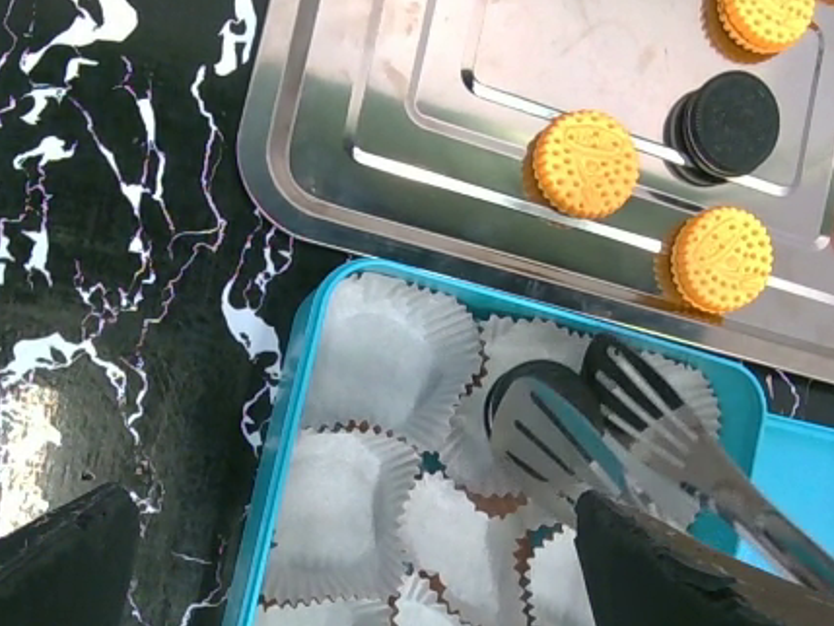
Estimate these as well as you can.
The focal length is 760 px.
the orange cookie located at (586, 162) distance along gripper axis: 8.4 inches.
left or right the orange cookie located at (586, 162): Right.
